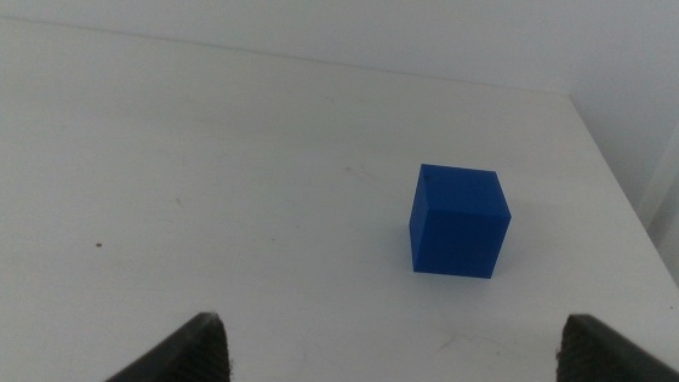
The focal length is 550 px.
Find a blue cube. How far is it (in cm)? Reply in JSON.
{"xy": [460, 220], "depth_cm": 33.0}
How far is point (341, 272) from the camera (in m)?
0.350
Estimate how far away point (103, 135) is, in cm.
43.7
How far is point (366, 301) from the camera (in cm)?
33.3
